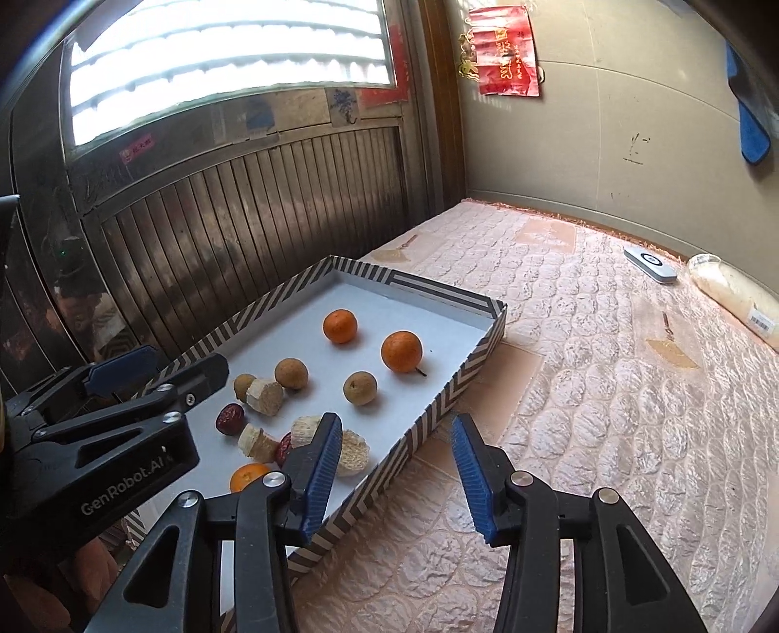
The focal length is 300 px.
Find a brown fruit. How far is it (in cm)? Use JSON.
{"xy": [361, 387], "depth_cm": 21.0}
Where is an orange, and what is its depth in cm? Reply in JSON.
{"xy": [401, 348], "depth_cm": 22.4}
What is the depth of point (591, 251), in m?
0.382
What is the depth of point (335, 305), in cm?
32.9
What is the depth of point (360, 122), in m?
0.446
